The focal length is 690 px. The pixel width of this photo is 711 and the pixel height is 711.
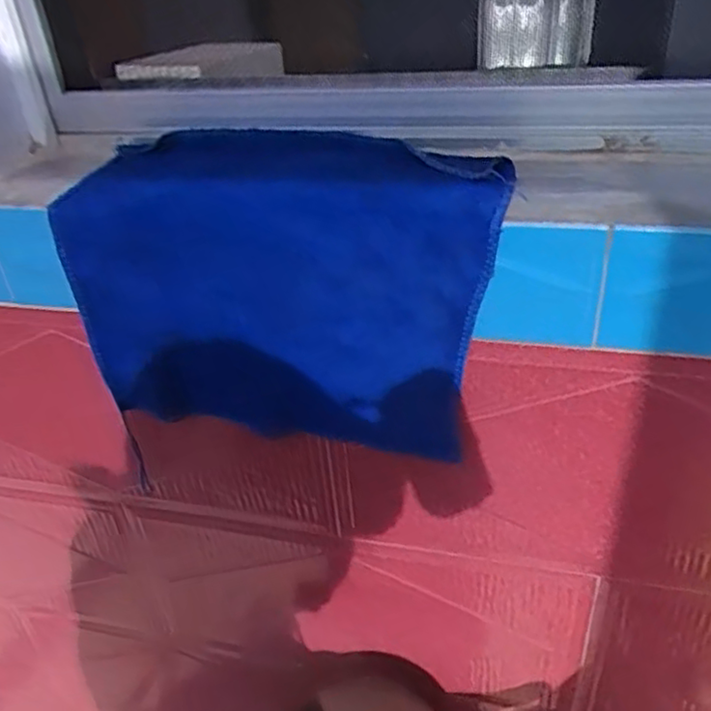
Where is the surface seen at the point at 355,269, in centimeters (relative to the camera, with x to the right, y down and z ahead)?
(0.0, -5.2, 41.7)

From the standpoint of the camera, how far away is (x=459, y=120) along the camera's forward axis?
450 millimetres

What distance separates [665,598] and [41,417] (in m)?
0.495

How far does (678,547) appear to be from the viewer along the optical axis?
0.466 meters

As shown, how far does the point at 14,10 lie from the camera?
0.482 metres

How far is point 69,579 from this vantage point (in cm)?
68.5

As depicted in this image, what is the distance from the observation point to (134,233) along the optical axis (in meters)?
0.430

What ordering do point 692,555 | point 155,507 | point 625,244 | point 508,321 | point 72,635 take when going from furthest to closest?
point 72,635 → point 155,507 → point 692,555 → point 508,321 → point 625,244

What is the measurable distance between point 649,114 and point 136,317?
353 millimetres

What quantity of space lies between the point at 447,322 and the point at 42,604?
0.583 meters

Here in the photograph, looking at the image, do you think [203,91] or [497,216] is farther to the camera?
[203,91]

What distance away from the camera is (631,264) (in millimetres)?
369

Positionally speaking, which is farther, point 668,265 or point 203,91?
point 203,91

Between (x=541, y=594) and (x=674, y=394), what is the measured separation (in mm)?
210

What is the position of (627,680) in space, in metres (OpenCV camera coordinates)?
(0.222, 0.266, 0.564)

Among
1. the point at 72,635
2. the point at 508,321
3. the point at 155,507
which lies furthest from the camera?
the point at 72,635

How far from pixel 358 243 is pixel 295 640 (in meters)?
0.411

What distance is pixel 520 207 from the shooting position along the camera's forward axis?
1.284ft

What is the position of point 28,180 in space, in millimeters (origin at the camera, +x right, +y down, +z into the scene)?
(-229, -123, 483)

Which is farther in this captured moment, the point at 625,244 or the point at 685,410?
the point at 685,410

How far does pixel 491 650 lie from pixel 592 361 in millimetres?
303

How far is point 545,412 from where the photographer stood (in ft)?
1.417

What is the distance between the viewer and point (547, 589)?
0.526 metres
